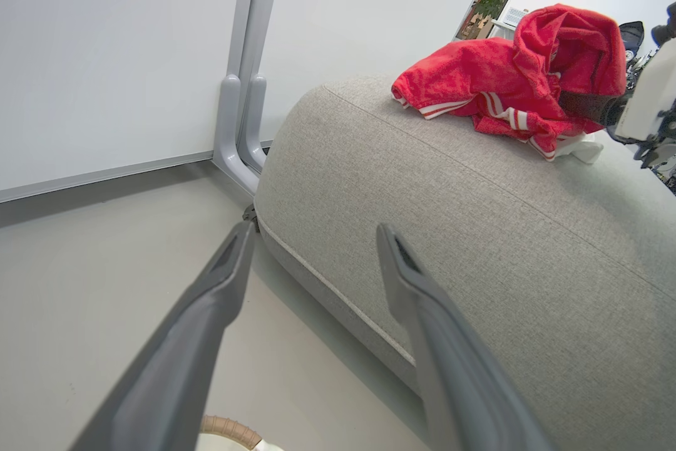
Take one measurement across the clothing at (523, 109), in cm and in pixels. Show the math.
Actual span ≈ 12.2 cm
Endpoints: (496, 37), (540, 153)
Apparent span = √((540 - 496)² + (153 - 37)²) = 124 px
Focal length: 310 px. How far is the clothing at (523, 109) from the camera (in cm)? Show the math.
Distance = focal length × actual span / apparent span = 310 × 12.2 / 124 = 30.5 cm
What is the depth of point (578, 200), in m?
0.270
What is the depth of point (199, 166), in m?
0.711
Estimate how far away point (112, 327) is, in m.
0.386
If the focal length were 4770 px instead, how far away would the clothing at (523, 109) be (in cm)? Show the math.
Distance = focal length × actual span / apparent span = 4770 × 12.2 / 124 = 469.3 cm
